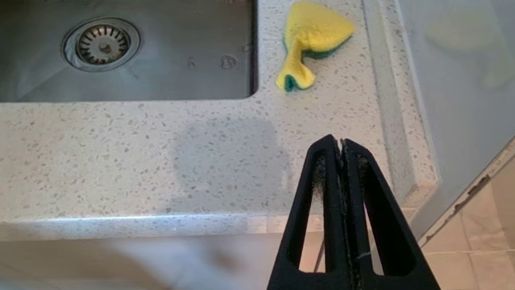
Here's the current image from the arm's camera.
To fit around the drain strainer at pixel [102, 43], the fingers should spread 0.117 m.
